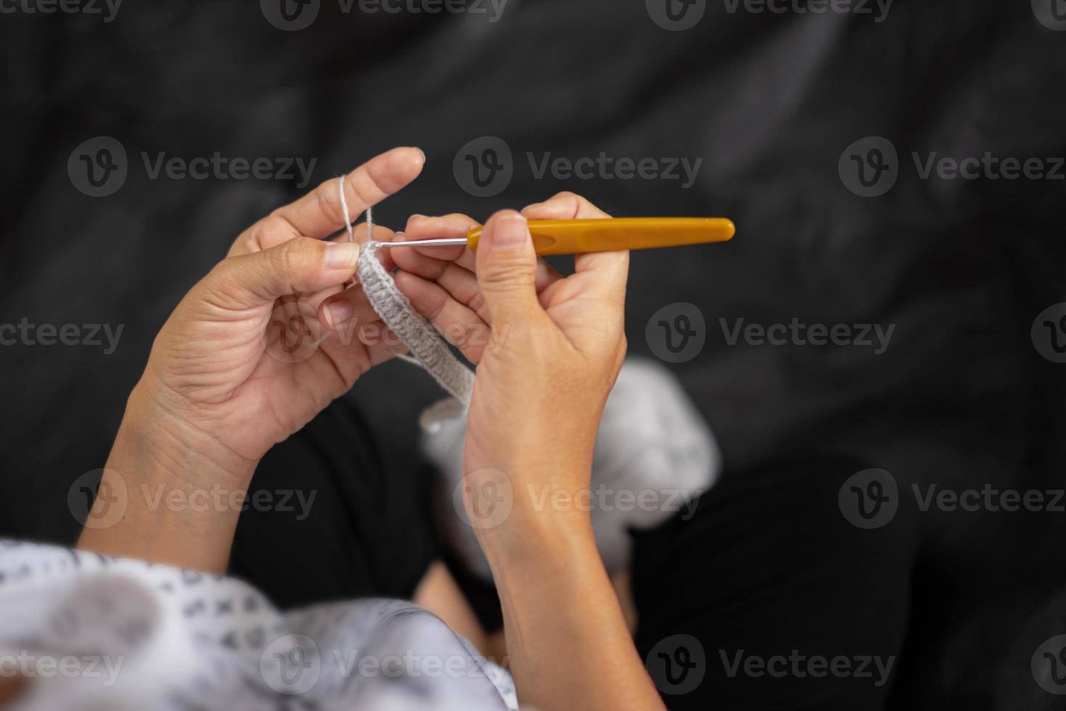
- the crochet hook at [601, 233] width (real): 1.1 cm
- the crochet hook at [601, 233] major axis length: 13.5 cm
